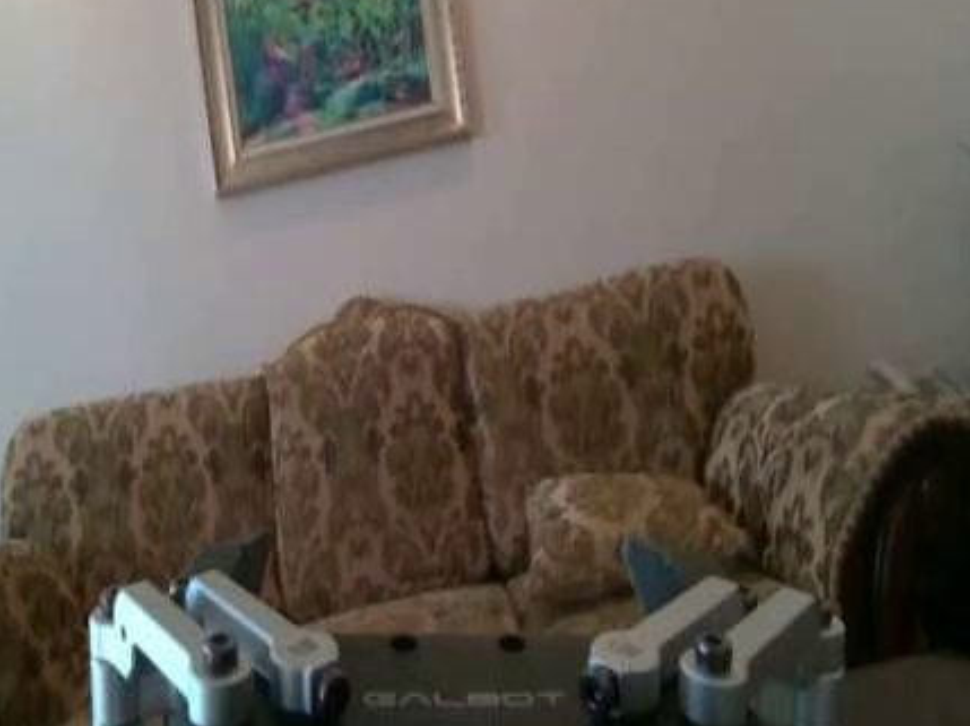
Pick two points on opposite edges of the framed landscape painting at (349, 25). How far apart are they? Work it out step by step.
Physical size ≈ 77.0 cm
Opposite edges: (202, 46), (453, 11)
Size in the image = √((453 - 202)² + (46 - 11)²) = 253 px
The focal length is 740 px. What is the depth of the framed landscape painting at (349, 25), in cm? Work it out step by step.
Distance = focal length × physical size / size in the image = 740 × 77.0 / 253 = 225.2 cm
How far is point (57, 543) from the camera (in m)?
1.889
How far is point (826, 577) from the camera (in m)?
1.252
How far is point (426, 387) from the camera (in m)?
1.917
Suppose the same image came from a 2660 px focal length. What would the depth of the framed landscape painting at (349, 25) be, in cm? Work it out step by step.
Distance = focal length × physical size / size in the image = 2660 × 77.0 / 253 = 809.6 cm
